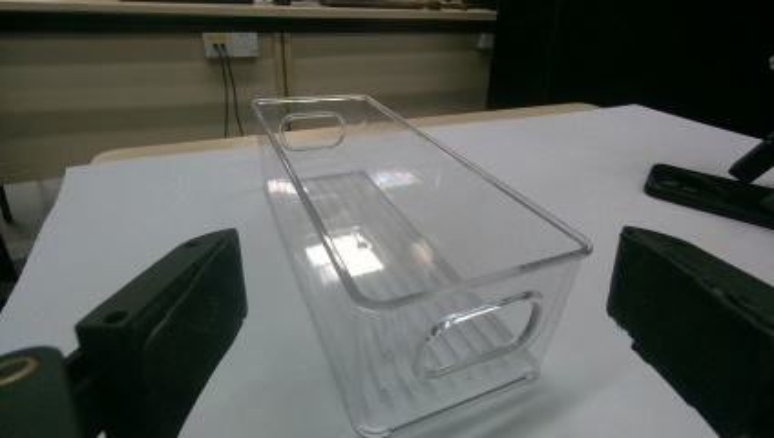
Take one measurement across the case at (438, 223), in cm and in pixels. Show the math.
Actual size ≈ 13.3 cm
Edges: (298, 276), (517, 194)
Size in the image = √((517 - 298)² + (276 - 194)²) = 234 px
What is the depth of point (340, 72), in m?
1.58
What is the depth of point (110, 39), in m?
1.17
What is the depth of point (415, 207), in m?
0.30
